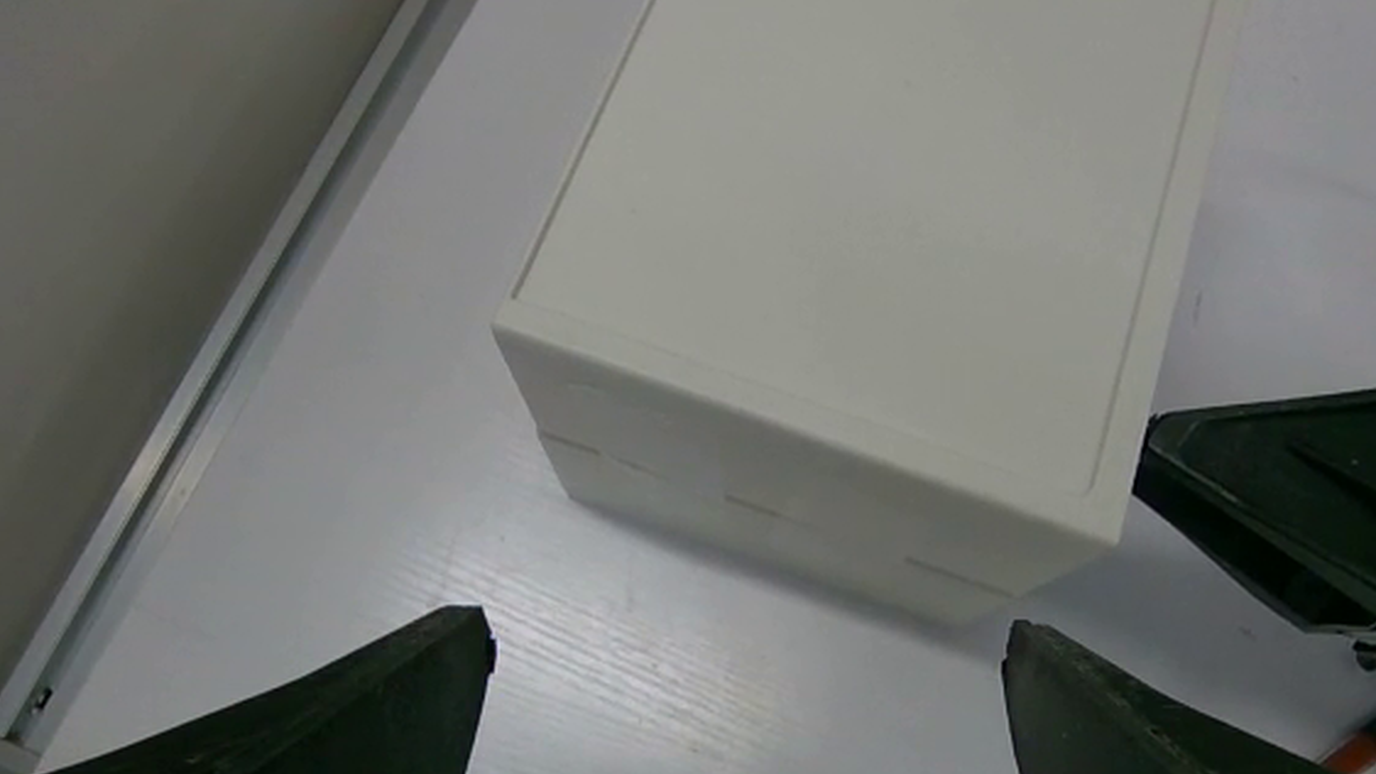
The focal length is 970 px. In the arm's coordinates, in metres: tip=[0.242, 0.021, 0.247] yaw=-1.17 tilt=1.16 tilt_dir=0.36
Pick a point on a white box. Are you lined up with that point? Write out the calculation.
White box: at (836, 319)
Going straight down, the gripper lands at: (699, 738)
Error right in the picture ≈ 0.028 m
Error up in the picture ≈ 0.096 m
Picture right, in the arm's axes = (cos(yaw), sin(yaw)) = (cos(-1.17), sin(-1.17)) = (0.390, -0.921)
Picture up, in the arm's axes = (-sin(yaw), cos(yaw)) = (0.921, 0.390)
Move = error right × picture right + error up × picture up = 0.028 × (0.390, -0.921) + 0.096 × (0.921, 0.390) = (0.099, 0.012) m
New position = tip + move = (0.242, 0.021) + (0.099, 0.012) = (0.341, 0.033) m
Distance to move = √(0.099² + 0.012²) = 0.100 m
Lined up (within 0.02 m)? 0.100 ≥ 0.02, so no
